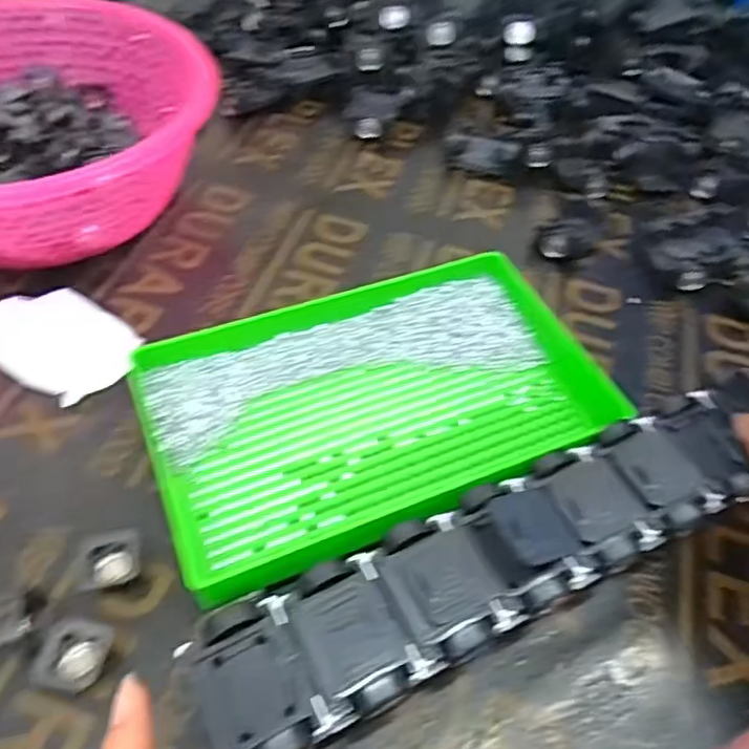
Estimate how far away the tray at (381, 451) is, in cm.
36.8
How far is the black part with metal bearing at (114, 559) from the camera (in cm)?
31.7
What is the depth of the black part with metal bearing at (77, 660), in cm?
28.9
